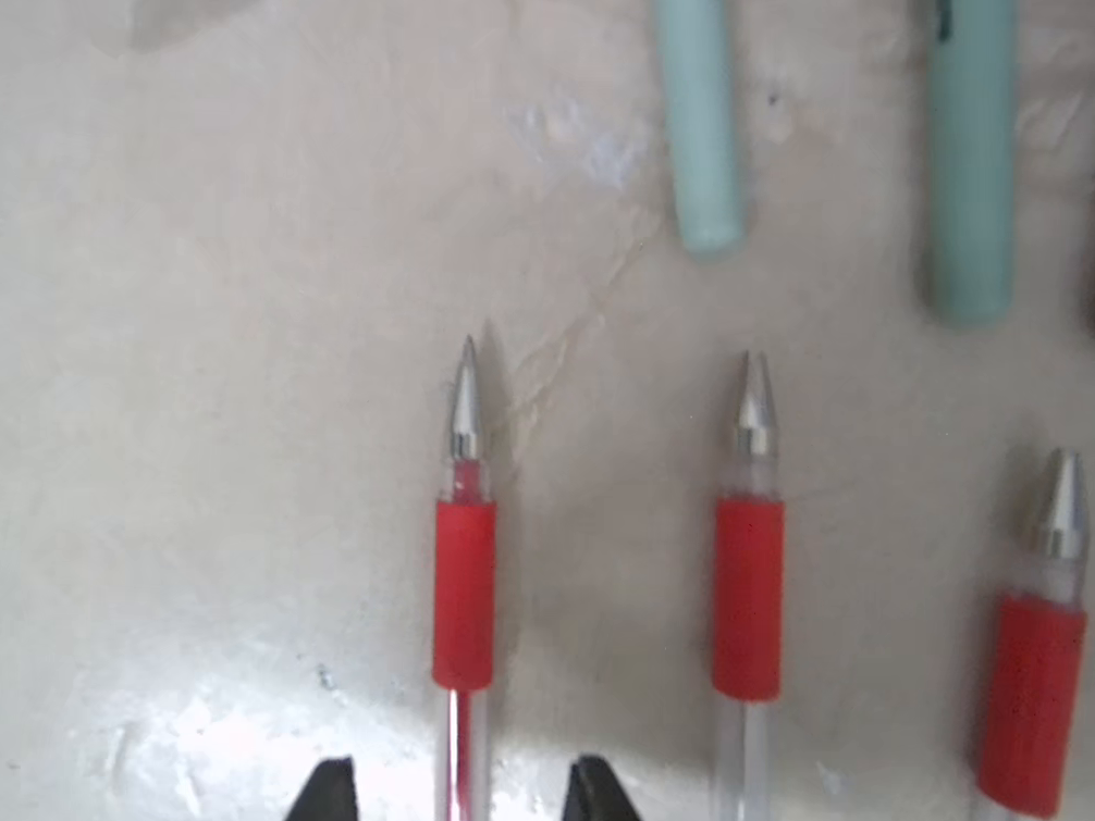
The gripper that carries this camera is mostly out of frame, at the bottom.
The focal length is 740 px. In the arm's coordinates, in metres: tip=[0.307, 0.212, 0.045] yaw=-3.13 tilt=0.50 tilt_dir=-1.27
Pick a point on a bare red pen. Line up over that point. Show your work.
Bare red pen: pixel (465, 597)
Going straight down, the gripper lands at: (485, 698)
Error right in the picture ≈ -0.002 m
Error up in the picture ≈ 0.019 m
Picture right, in the arm's axes = (cos(yaw), sin(yaw)) = (cos(-3.13), sin(-3.13)) = (-1.000, -0.012)
Picture up, in the arm's axes = (-sin(yaw), cos(yaw)) = (0.012, -1.000)
Move = error right * picture right + error up * picture up = -0.002 * (-1.000, -0.012) + 0.019 * (0.012, -1.000) = (0.002, -0.019) m
Goal = tip + move = (0.307, 0.212) + (0.002, -0.019) = (0.309, 0.193) m
Distance to move = sqrt(0.002^2 + (-0.019)^2) = 0.019 m
Lined up to begin with (within 0.02 m)? 0.019 < 0.02, so yes
